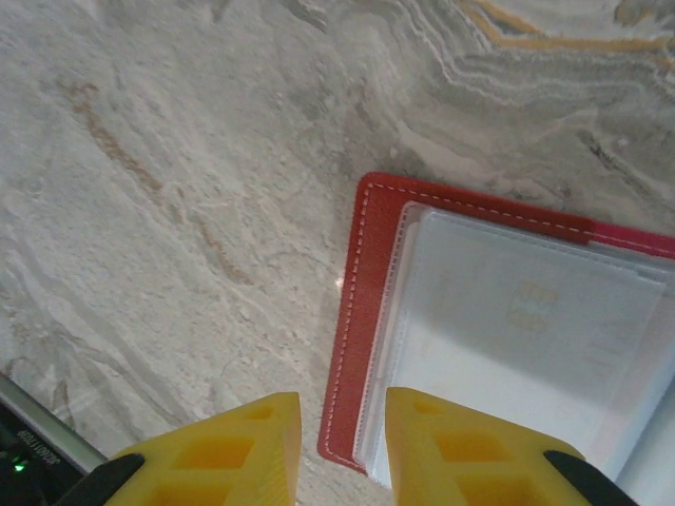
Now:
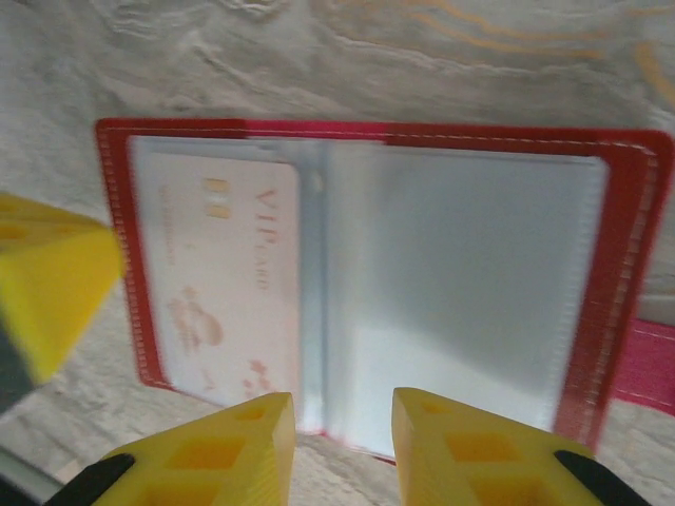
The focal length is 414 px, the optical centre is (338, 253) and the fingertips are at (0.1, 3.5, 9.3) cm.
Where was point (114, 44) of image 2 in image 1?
[441, 97]
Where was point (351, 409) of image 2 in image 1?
out of view
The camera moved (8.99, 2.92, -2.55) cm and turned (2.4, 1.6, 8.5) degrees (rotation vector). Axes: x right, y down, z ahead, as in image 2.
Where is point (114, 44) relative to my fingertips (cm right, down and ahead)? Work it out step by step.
Match in image 1: (441, 97)
Lens distortion: small
Without the rotation = (441, 97) rotated by (-2.4, -1.6, -8.5) degrees = (405, 105)
Disparity in x = 405 − 114 = 291 px
Pixels from centre = 405 − 338 = 67 px
Depth = (focal length × move right − pixels from centre × move ahead) / disparity = (414 × 8.99 − 67 × (-2.55)) / 291 = (3721.86 − (-170.85)) / 291 = 3892.71 / 291 = 13.4 cm
Right of the camera ≈ -7.4 cm
Down from the camera ≈ -6.9 cm
From the fingertips = (right, down, depth) − fingertips = (-7.4, -6.9, 13.4) − (0.1, 3.5, 9.3) = (-7.5, -10.4, 4.1) cm
Between the fingers? no
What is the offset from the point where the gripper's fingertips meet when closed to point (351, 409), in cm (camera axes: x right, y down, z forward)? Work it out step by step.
Match in image 1: out of view, so can't triangulate
Estimated depth ≈ 12.9 cm
Right of the camera = (x − centre x) × depth / focal length = (351 − 338) × 12.9 / 414 = 0.4 cm
Down from the camera = (y − centre y) × depth / focal length = (409 − 253) × 12.9 / 414 = 4.9 cm
From the fingertips = (right, down, depth) − fingertips = (0.4, 4.9, 12.9) − (0.1, 3.5, 9.3) = (0.3, 1.4, 3.6) cm
Between the fingers? no
